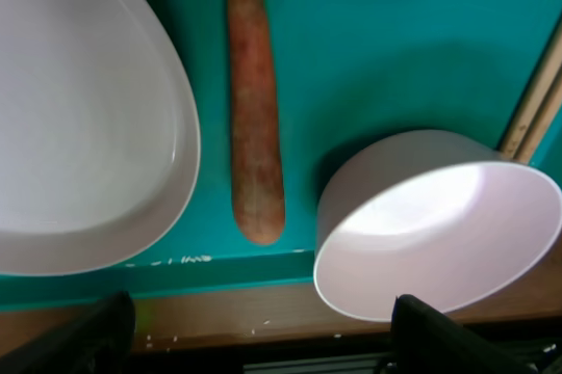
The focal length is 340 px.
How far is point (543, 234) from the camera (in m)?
0.17
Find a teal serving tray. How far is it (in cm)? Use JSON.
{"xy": [393, 67], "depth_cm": 15.1}
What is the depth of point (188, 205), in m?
0.20
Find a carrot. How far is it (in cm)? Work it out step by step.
Pixel: (257, 186)
Endpoints: (231, 122), (277, 121)
Size in the image = sqrt((277 - 231)^2 + (122 - 121)^2) = 46 px
Physical size: about 1.9 cm
Distance from the camera = focal length * physical size / size in the image = 340 * 1.9 / 46 = 14.0 cm
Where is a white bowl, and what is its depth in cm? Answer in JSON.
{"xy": [442, 214], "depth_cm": 21.3}
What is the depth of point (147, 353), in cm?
31.3
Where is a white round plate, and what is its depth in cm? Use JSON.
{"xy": [66, 138], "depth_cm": 15.6}
